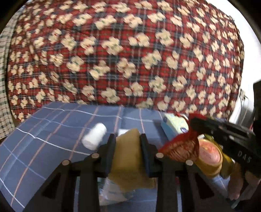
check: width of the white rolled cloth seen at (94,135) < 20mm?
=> no
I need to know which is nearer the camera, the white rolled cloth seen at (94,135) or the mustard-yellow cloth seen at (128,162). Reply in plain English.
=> The mustard-yellow cloth is closest.
